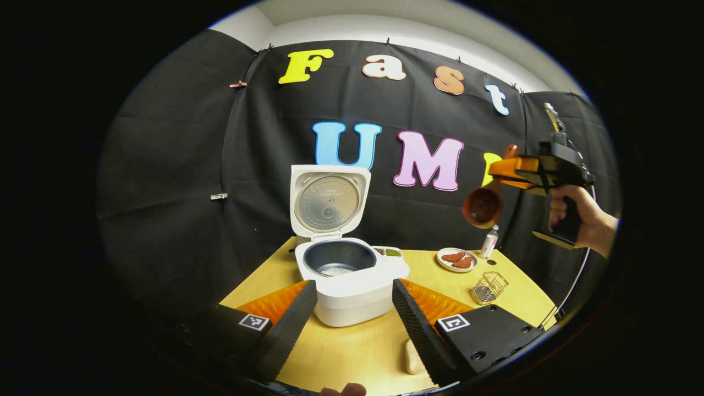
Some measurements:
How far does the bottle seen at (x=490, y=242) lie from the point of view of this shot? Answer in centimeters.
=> about 64.7 cm
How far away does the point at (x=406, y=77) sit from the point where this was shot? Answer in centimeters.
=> about 69.8 cm
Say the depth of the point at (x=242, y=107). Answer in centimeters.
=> about 71.9 cm
